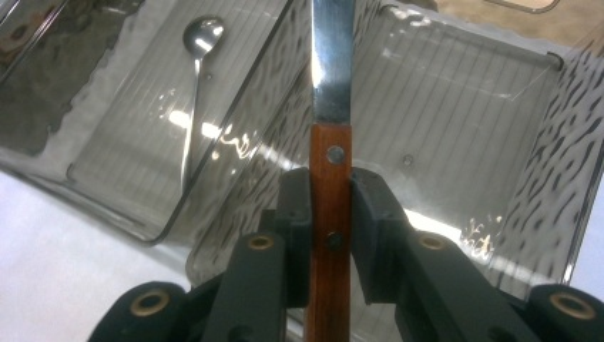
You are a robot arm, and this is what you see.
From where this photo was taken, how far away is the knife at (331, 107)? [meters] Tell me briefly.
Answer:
The camera is separated from the knife at (331, 107) by 0.082 m.
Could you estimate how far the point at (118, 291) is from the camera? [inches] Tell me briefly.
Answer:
The point at (118, 291) appears at a camera distance of 8.9 in.
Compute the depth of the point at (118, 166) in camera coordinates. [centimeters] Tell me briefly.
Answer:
From the lens, the point at (118, 166) is about 25.5 cm away.
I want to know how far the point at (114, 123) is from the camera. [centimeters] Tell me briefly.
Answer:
The z-distance from the camera to the point at (114, 123) is 26.8 cm.
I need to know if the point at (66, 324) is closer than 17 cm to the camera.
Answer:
No
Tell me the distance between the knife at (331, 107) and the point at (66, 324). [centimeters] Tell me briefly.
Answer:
The knife at (331, 107) and the point at (66, 324) are 26.3 cm apart.
